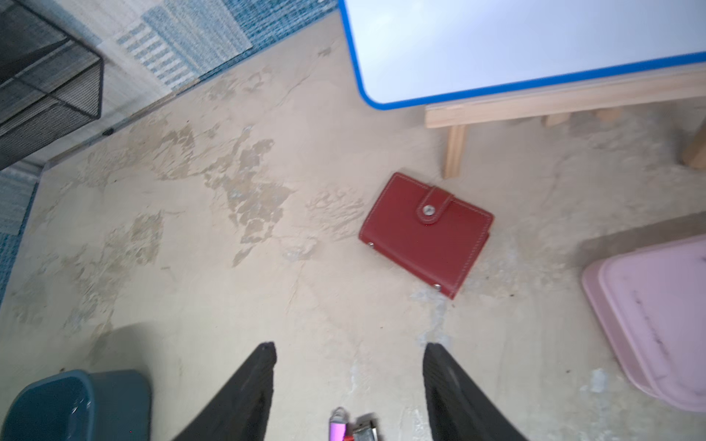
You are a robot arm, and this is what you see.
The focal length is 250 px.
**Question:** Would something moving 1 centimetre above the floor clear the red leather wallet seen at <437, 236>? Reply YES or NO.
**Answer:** NO

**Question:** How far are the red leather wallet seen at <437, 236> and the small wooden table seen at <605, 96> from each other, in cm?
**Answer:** 14.1

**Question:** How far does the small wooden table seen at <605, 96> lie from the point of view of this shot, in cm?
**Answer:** 15.6

